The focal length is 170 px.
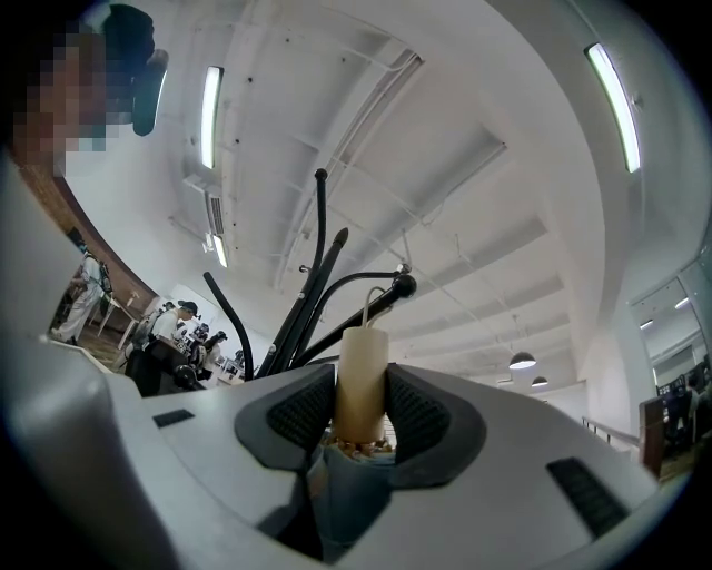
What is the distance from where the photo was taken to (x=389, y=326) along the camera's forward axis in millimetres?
4830

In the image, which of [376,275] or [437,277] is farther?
[437,277]

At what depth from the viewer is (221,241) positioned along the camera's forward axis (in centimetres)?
263.4

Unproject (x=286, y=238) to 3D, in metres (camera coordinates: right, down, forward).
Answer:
(-1.420, -0.881, 3.062)

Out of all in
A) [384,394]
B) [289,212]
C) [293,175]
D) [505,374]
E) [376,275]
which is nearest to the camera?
[384,394]

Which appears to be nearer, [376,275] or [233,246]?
[376,275]

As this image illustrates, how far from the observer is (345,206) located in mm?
2357

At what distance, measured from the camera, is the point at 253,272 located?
14.143ft

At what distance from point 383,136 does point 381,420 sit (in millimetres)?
2224

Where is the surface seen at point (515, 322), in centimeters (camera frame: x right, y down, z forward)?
(356.4, 87.3, 299.3)

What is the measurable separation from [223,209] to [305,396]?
3043mm

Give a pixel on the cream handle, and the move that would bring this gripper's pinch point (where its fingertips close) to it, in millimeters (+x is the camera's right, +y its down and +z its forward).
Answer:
(363, 374), offset (9, 3, -10)

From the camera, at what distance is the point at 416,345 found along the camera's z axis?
16.068 ft

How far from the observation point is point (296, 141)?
5.365ft

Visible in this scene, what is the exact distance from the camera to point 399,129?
139.8cm

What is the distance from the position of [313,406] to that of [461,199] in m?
2.444

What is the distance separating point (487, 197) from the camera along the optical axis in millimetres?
1694

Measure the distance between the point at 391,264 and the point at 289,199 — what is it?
80.14 inches
